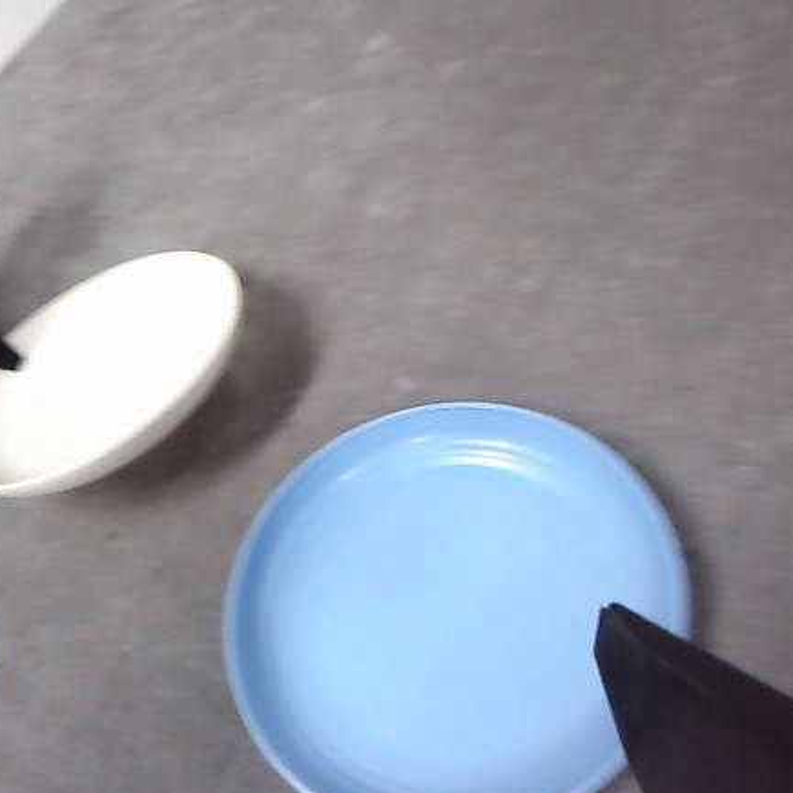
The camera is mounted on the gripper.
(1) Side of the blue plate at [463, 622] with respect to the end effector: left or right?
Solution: That's right.
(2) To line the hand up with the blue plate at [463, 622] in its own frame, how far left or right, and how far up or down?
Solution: The gripper should go 3.0 inches right and 5.5 inches down.
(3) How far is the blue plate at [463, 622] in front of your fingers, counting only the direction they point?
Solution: 8.3 inches or so.
